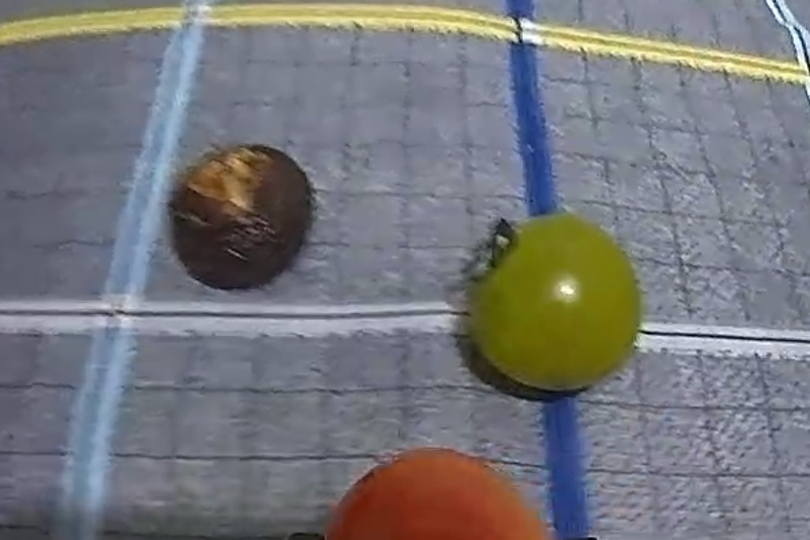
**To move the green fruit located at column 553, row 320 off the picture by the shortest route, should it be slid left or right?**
Right

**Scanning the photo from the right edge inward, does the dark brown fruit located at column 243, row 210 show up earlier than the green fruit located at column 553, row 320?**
No

